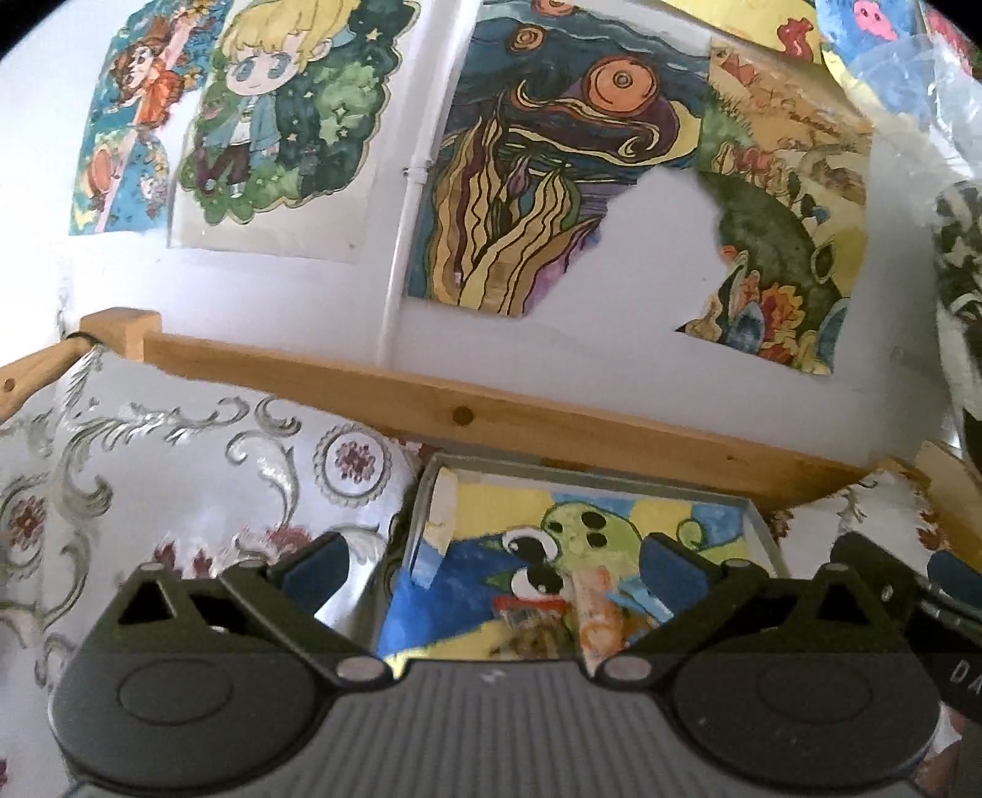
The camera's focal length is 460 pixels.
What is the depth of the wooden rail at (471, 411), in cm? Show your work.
True span ≈ 5.7 cm
Edges: (464, 444), (477, 385)
Span in the image = √((477 - 464)² + (444 - 385)²) = 60 px
Depth = focal length · true span / span in the image = 460 · 5.7 / 60 = 43.7 cm
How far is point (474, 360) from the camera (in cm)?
47.1
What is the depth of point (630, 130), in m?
0.379
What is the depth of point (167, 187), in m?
0.385
